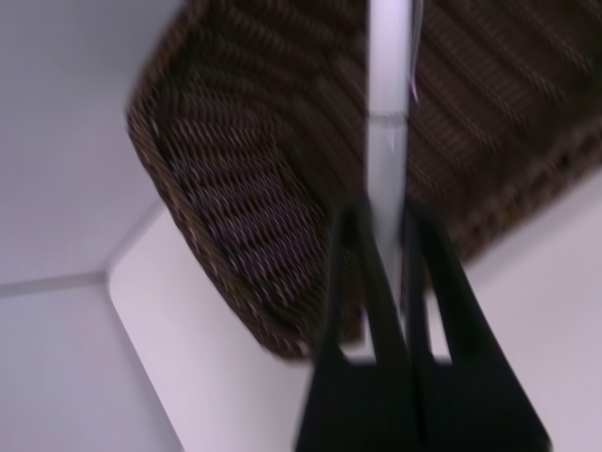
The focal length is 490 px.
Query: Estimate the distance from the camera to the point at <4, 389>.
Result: around 39.9 cm
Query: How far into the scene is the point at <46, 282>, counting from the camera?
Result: around 46.6 cm
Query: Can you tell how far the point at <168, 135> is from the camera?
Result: around 30.8 cm
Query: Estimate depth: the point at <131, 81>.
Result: around 30.8 cm
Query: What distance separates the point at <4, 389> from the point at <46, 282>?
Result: around 10.1 cm
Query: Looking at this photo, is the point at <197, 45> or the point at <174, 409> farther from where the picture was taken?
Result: the point at <174, 409>
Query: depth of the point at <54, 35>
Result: around 25.5 cm
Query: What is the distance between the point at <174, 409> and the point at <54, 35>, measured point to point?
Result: around 33.6 cm
